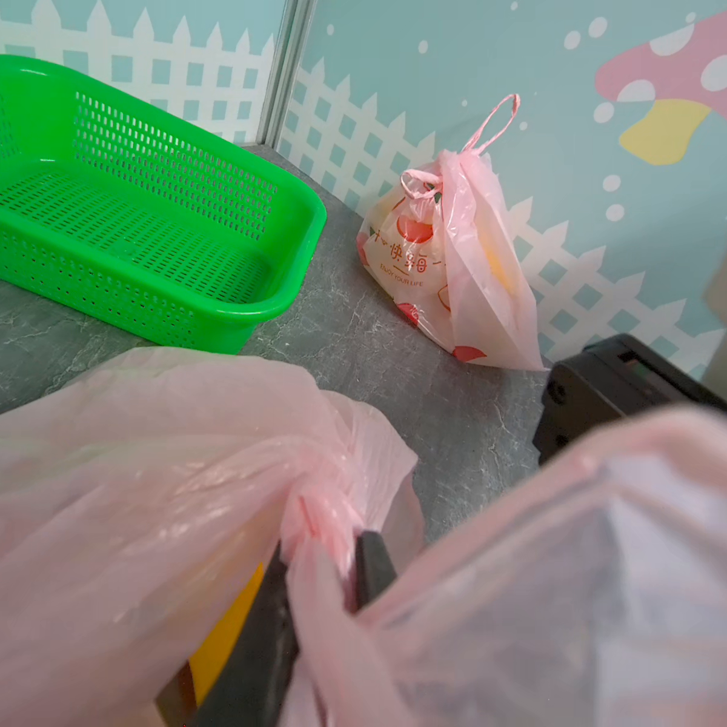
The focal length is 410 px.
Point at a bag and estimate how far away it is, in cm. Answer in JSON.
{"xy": [437, 251], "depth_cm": 48.5}
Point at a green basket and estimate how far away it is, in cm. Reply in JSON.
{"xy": [36, 175], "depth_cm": 46.8}
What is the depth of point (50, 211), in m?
0.437
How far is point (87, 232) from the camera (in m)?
0.438
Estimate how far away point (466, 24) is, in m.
0.581
